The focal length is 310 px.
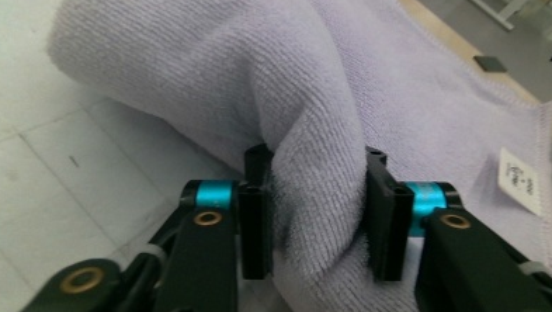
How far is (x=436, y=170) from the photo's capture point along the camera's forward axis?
11.1 centimetres

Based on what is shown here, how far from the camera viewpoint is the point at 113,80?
86 millimetres

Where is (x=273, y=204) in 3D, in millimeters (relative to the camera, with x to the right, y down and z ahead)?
(-1, 12, 77)

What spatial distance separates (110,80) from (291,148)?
0.06m

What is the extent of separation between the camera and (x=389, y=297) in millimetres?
73

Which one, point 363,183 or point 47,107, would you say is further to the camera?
point 47,107

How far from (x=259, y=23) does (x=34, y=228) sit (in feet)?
0.27

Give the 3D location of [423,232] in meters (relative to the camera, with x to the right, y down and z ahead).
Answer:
(0.036, 0.019, 0.073)

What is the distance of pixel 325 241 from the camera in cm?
7.4

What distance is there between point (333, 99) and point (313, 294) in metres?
0.05

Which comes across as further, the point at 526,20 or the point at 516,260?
the point at 526,20

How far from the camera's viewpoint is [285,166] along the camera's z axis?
0.07 metres

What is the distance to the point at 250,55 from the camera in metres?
0.07

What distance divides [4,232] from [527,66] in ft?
9.38

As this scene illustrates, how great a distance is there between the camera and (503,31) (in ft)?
7.87

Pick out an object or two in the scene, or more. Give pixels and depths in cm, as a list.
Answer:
- towel [336, 78]: 7.8 cm

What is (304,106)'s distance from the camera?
7.3 centimetres

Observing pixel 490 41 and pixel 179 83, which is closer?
pixel 179 83
